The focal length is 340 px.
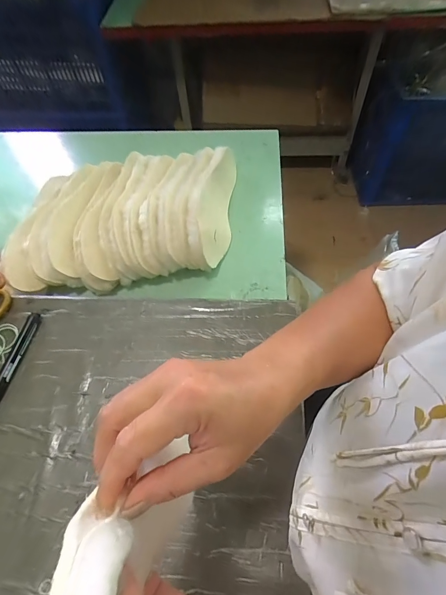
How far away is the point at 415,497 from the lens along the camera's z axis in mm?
206

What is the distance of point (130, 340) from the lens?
478 millimetres

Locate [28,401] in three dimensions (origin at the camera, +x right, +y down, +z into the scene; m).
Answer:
(-0.256, 0.137, 0.443)

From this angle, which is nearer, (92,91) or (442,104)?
(442,104)

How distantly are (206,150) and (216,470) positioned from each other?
1.966 feet

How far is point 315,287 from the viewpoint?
1124 millimetres

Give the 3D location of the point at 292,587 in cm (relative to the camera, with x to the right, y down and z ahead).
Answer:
(7.0, 29.3, 33.9)

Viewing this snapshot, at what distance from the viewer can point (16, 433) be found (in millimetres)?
424

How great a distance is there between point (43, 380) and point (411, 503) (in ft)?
1.44

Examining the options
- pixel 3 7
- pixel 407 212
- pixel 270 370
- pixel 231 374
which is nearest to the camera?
pixel 231 374

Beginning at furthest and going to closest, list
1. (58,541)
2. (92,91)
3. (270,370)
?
(92,91) → (58,541) → (270,370)

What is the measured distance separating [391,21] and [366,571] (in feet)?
4.57

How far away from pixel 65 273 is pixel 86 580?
464 millimetres

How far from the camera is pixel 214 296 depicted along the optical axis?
0.58m

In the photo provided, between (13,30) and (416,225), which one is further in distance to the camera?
(416,225)

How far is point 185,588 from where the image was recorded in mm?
342

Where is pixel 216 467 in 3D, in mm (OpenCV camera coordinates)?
(-4, 99, 197)

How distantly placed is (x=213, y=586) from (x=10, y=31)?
163.8 cm

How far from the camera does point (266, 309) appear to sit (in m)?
0.48

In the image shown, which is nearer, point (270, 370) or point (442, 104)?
point (270, 370)

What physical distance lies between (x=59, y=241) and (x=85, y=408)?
28.1 cm

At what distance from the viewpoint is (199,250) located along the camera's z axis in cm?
53.5

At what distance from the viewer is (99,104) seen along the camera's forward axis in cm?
139.2
